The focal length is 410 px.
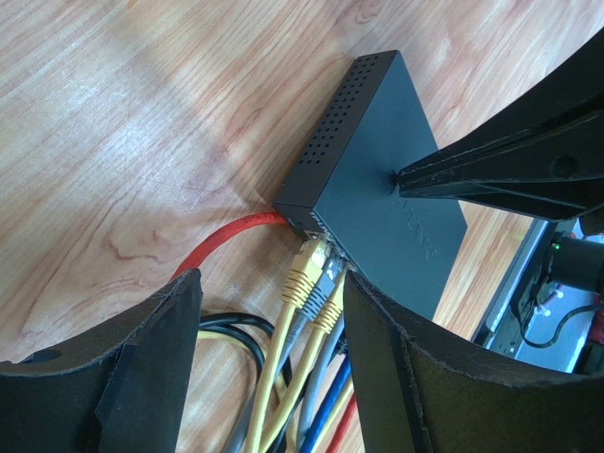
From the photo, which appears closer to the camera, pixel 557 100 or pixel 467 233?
pixel 557 100

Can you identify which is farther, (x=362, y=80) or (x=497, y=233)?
(x=497, y=233)

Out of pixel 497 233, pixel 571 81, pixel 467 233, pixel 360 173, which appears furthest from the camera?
pixel 497 233

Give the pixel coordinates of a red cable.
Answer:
[229, 236]

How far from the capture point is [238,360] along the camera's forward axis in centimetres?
21.1

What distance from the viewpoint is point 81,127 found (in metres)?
0.134

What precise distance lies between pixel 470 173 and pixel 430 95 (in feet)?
0.399

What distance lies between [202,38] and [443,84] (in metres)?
0.196

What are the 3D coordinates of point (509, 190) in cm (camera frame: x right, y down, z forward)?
(9.3, -1.6, 19.0)

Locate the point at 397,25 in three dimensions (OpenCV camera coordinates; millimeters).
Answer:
(56, -118, 244)

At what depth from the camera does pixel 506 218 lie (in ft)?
1.454

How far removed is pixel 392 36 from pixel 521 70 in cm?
21.0

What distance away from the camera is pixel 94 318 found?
0.494 ft

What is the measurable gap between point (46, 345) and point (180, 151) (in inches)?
3.45

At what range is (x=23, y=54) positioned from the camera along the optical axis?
0.118 metres

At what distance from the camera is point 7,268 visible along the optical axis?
0.414ft

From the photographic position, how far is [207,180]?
17.4cm

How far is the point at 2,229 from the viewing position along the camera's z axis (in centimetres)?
12.3

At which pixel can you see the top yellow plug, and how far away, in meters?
(306, 268), 0.186 meters
